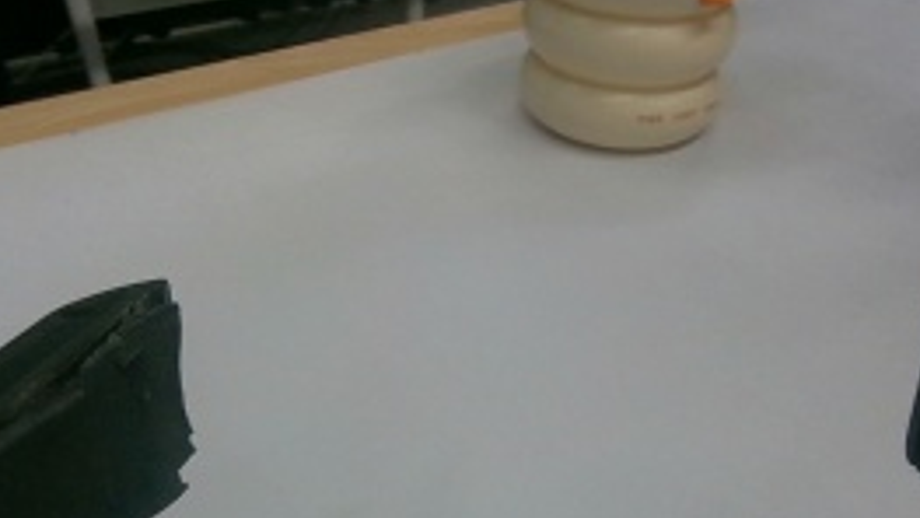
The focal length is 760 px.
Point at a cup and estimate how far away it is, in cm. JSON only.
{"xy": [631, 22], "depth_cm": 33.1}
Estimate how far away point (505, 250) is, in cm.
30.7
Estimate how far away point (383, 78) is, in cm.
43.5
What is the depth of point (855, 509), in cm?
21.3
